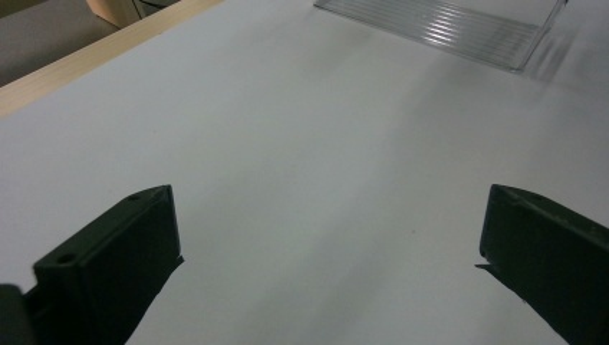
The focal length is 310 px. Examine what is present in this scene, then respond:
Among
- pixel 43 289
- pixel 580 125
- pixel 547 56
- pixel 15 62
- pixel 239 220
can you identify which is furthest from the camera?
pixel 15 62

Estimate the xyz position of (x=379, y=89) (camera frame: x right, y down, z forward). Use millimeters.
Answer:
(72, -79, 297)

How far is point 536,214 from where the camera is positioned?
7.3 cm

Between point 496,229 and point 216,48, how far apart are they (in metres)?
0.343

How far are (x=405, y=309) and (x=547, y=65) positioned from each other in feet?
0.962

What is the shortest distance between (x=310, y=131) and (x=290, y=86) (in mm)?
64

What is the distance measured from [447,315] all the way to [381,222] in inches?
2.64

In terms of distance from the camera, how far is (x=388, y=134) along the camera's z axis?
26.3 centimetres

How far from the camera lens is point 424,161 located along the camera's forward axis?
24.4 cm

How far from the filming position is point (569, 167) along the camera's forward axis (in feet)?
0.771

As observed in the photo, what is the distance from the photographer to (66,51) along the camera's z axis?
1.566 m

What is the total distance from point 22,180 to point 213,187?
0.155m

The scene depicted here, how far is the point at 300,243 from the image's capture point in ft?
0.678

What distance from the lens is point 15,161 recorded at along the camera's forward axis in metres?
0.257

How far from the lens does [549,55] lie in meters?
0.319

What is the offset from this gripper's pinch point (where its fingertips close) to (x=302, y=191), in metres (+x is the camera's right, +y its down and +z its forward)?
(-0.011, 0.007, 0.117)

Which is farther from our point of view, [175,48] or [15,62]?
[15,62]

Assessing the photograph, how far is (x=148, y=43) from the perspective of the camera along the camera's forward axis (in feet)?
1.182

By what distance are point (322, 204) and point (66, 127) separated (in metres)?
0.244

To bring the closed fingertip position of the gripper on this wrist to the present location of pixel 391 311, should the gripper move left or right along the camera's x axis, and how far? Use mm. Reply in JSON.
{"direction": "right", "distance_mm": 41}

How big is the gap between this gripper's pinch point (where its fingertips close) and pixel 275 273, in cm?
10.3

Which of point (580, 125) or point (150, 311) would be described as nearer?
point (150, 311)

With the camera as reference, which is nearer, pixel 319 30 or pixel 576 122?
pixel 576 122

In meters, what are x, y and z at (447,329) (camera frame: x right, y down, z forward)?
(0.080, 0.088, 0.173)

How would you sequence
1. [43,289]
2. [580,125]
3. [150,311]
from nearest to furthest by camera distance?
[43,289] < [150,311] < [580,125]

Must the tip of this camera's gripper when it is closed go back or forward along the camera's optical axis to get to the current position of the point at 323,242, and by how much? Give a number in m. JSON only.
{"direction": "forward", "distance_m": 0.093}

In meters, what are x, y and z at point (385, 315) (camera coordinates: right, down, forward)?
(0.046, 0.082, 0.178)
